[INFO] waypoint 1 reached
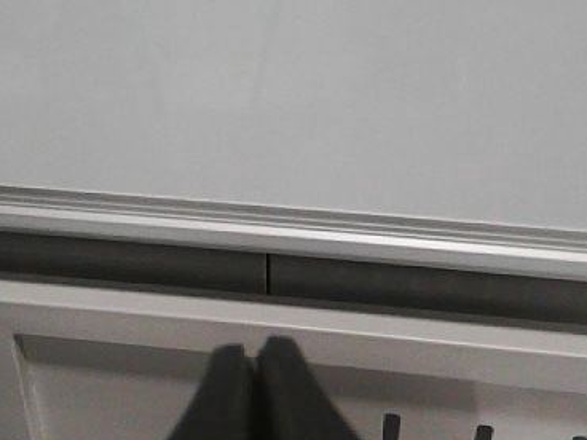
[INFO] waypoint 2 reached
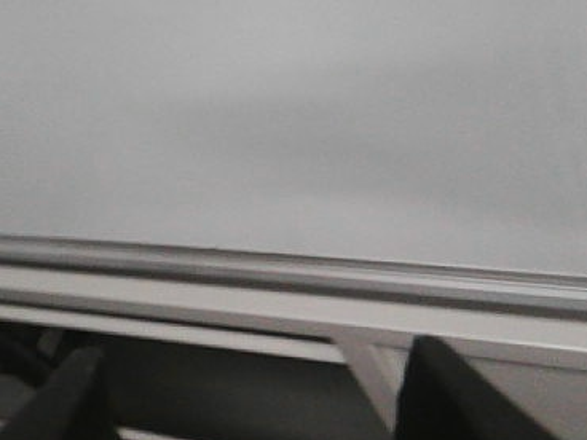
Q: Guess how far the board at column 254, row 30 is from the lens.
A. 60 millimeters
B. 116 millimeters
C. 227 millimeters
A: C. 227 millimeters
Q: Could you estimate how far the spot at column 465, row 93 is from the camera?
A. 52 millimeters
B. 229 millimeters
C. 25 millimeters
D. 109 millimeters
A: B. 229 millimeters
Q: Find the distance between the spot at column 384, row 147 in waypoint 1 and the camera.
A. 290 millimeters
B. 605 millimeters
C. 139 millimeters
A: A. 290 millimeters
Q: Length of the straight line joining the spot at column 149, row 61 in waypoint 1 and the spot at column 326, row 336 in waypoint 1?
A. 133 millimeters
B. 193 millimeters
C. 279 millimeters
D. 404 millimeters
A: A. 133 millimeters
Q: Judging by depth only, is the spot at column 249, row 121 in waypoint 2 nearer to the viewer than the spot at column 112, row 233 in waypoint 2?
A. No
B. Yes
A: B. Yes
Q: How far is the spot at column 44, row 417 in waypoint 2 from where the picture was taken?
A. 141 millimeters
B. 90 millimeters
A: B. 90 millimeters
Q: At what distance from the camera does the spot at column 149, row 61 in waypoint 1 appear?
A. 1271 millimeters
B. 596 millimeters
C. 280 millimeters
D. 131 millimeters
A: C. 280 millimeters
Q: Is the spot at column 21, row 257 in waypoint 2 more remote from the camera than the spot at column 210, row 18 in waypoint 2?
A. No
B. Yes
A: B. Yes
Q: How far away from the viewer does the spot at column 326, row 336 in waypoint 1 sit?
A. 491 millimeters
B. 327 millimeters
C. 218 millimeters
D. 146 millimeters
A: B. 327 millimeters
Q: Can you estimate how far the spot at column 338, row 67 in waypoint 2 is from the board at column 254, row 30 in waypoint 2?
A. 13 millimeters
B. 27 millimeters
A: B. 27 millimeters
